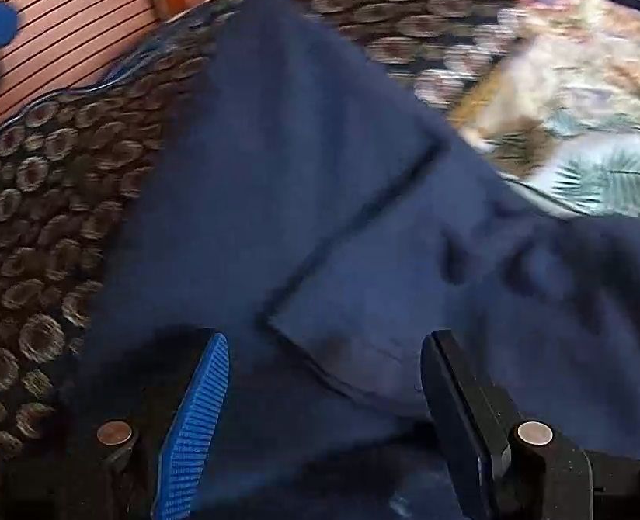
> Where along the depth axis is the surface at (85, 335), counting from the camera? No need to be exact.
about 13 cm
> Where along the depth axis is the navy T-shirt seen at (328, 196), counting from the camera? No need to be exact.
about 14 cm
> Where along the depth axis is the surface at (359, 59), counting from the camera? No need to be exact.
about 15 cm
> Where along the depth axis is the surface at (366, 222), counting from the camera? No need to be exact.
about 15 cm
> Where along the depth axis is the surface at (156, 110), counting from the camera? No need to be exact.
about 18 cm
